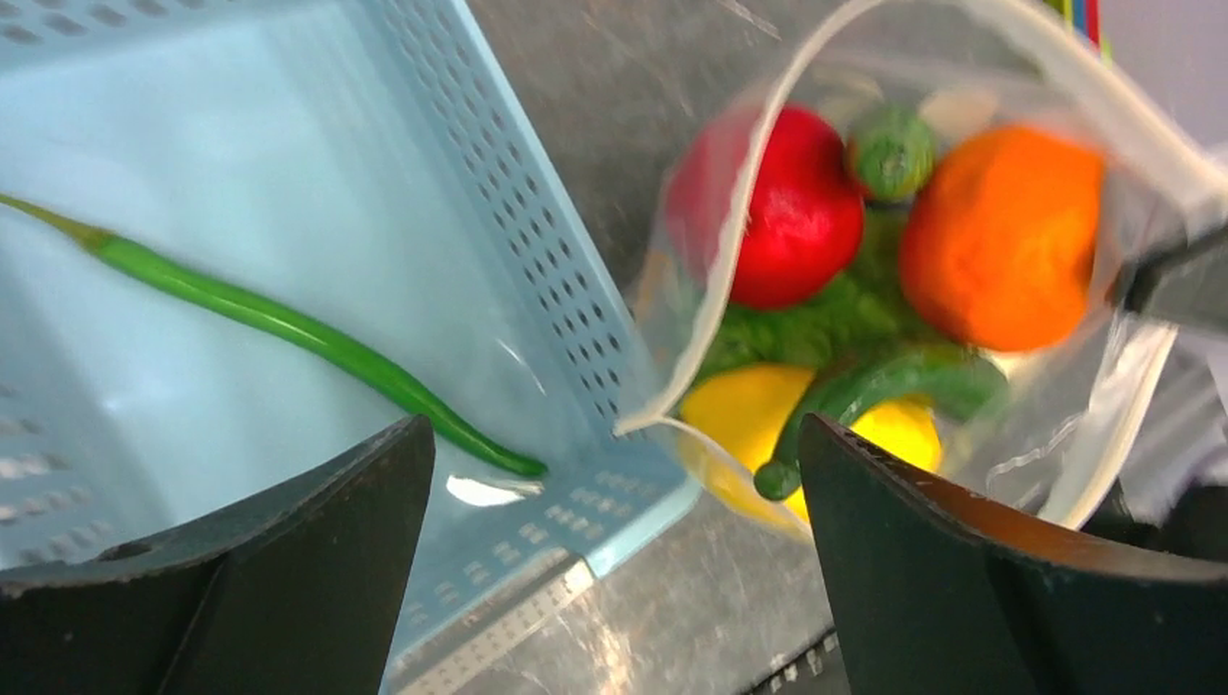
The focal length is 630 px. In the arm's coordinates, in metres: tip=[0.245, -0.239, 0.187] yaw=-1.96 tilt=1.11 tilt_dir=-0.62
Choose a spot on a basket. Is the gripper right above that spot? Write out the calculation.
Basket: at (291, 138)
Going straight down, the gripper lands at: (477, 444)
Offset right in the picture ≈ -0.090 m
Offset up in the picture ≈ 0.140 m
Picture right, in the arm's axes = (cos(yaw), sin(yaw)) = (cos(-1.96), sin(-1.96)) = (-0.379, -0.925)
Picture up, in the arm's axes = (-sin(yaw), cos(yaw)) = (0.925, -0.379)
Move = offset right × picture right + offset up × picture up = -0.090 × (-0.379, -0.925) + 0.140 × (0.925, -0.379) = (0.164, 0.030) m
Goal = tip + move = (0.245, -0.239) + (0.164, 0.030) = (0.409, -0.209) m
Length of the move = √(0.164² + 0.030²) = 0.167 m
Lined up (within 0.02 m)? 0.167 ≥ 0.02, so no
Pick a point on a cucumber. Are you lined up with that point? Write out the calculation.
Cucumber: at (940, 372)
Going straight down, the gripper lands at: (477, 444)
Offset right in the picture ≈ 0.108 m
Offset up in the picture ≈ 0.017 m
Picture right, in the arm's axes = (cos(yaw), sin(yaw)) = (cos(-1.96), sin(-1.96)) = (-0.379, -0.925)
Picture up, in the arm's axes = (-sin(yaw), cos(yaw)) = (0.925, -0.379)
Move = offset right × picture right + offset up × picture up = 0.108 × (-0.379, -0.925) + 0.017 × (0.925, -0.379) = (-0.025, -0.106) m
Goal = tip + move = (0.245, -0.239) + (-0.025, -0.106) = (0.220, -0.345) m
Length of the move = √((-0.025)² + (-0.106)²) = 0.109 m
Lined up (within 0.02 m)? 0.109 ≥ 0.02, so no
